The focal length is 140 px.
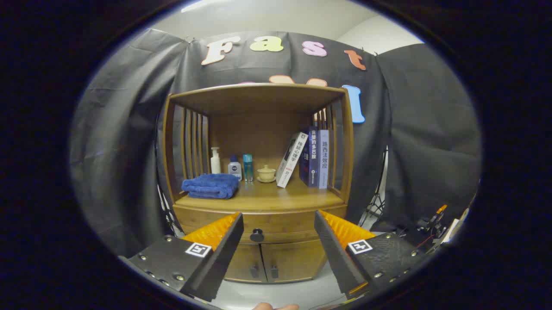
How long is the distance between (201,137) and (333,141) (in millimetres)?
537

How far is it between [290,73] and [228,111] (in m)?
0.453

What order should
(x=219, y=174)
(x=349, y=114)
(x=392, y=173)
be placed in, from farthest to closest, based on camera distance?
(x=392, y=173) > (x=219, y=174) > (x=349, y=114)

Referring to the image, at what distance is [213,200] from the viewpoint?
395mm

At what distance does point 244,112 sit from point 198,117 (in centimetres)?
21.5

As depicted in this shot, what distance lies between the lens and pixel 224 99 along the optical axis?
40.5 centimetres

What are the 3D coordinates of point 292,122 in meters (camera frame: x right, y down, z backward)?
(0.064, -0.221, -0.680)

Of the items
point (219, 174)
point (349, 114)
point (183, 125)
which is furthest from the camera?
point (219, 174)

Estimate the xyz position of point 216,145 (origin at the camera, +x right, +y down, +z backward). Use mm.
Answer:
(-315, -87, -661)

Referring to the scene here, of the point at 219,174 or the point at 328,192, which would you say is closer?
the point at 328,192

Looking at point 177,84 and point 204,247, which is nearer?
point 204,247

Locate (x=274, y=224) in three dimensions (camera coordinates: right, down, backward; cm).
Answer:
(-1.3, 20.1, -34.9)

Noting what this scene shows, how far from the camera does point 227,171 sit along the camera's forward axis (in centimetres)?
68.3

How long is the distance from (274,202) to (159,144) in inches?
30.11

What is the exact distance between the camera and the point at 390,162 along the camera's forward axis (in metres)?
0.857

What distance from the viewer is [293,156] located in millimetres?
525

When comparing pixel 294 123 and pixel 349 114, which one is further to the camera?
pixel 294 123

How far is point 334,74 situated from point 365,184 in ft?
2.996

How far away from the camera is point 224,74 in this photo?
25.17 inches

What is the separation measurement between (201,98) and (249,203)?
0.406 m

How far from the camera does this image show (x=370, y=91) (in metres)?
0.741

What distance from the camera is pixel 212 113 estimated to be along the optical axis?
56.0 cm

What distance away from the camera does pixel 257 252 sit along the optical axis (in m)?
0.363
